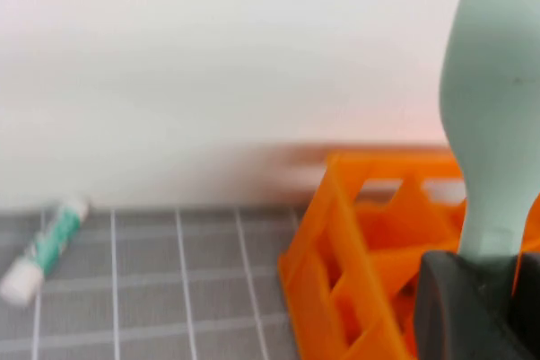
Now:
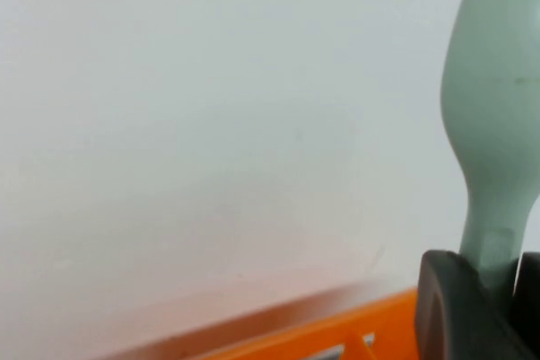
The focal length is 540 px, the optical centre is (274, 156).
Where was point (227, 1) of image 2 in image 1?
out of view
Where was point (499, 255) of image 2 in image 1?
moved
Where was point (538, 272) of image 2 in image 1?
on the gripper
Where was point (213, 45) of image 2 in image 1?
out of view
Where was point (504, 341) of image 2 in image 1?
on the gripper
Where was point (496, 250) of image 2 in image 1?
moved
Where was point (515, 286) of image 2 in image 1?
on the gripper
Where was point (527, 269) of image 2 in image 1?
on the gripper
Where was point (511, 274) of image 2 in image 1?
on the gripper
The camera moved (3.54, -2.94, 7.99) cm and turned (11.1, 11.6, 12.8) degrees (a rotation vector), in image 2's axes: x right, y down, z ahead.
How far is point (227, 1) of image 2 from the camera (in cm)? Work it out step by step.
Match in image 1: out of view, so can't triangulate
Depth ≈ 24.9 cm
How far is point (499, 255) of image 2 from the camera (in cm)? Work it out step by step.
Match in image 1: it moved, so can't triangulate
Depth ≈ 10.8 cm
